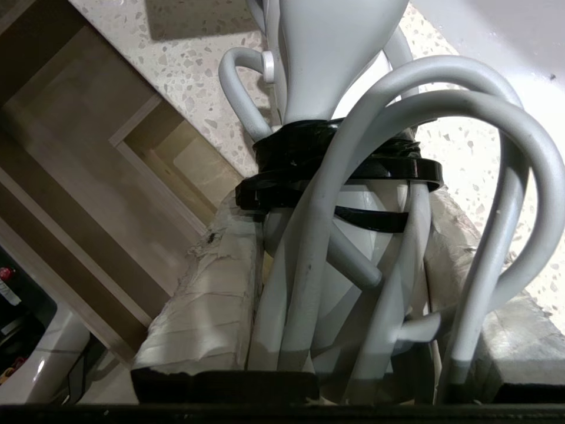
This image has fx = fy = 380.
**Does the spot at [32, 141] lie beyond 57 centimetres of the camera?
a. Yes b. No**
a

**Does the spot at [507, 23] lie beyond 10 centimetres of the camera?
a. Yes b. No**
a

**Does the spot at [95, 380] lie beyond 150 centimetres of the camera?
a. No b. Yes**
a

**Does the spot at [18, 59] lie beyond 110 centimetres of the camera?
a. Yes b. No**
b

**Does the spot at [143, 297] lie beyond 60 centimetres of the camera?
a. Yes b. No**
a

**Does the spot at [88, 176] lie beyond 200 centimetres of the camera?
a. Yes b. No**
b

